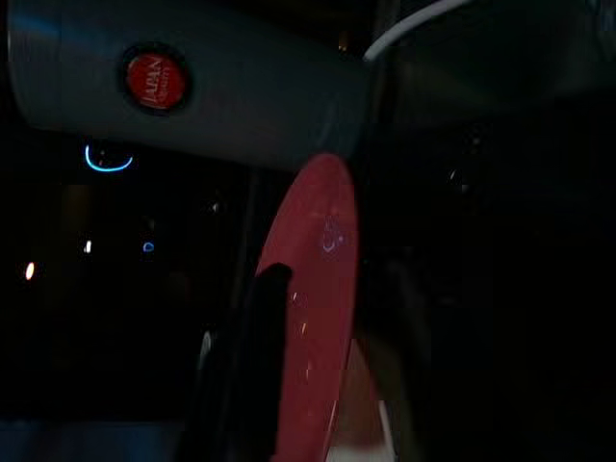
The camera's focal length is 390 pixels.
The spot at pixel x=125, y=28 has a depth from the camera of 25.0 centimetres.
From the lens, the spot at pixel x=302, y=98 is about 30.4 centimetres away.
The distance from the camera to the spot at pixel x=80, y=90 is 25.3 centimetres.
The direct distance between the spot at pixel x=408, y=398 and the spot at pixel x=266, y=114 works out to 25.8 centimetres.
